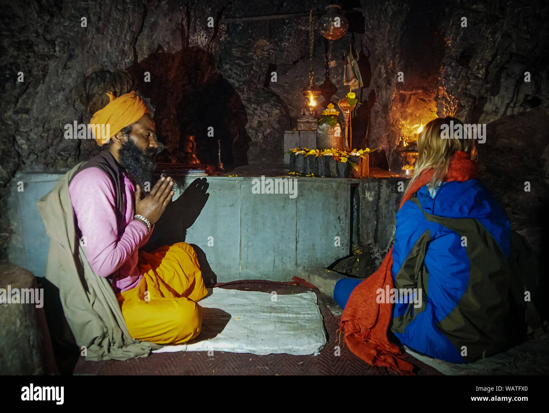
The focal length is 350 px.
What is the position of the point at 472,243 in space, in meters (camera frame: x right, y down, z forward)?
(1.60, 0.30, 2.86)

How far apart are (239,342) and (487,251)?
228 centimetres

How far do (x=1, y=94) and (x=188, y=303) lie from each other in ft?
11.0

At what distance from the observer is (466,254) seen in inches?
113

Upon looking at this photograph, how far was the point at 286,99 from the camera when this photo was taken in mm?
10609

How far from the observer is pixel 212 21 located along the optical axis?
885cm

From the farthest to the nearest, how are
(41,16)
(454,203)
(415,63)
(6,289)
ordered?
(415,63)
(41,16)
(454,203)
(6,289)

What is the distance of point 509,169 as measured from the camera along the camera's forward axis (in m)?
5.26

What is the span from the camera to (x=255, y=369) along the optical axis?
2.95 meters

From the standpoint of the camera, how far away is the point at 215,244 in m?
4.92

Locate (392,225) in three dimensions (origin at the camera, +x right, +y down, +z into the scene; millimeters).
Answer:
(1741, 273, 5180)

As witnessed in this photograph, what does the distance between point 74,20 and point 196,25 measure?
4.26 m

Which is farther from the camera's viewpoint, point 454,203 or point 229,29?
point 229,29

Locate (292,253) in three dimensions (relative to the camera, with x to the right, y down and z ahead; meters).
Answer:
(0.26, 0.66, 4.95)

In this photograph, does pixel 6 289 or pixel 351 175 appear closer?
pixel 6 289

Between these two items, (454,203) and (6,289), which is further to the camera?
(454,203)

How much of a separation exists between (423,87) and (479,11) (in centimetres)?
166

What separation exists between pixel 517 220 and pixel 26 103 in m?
6.75

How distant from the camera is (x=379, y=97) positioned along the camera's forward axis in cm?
926

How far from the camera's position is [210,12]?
8.67 meters

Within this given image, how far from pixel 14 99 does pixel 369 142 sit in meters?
8.18

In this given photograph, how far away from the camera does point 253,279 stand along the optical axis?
4.98 metres

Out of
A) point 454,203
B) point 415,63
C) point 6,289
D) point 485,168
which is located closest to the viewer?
point 6,289
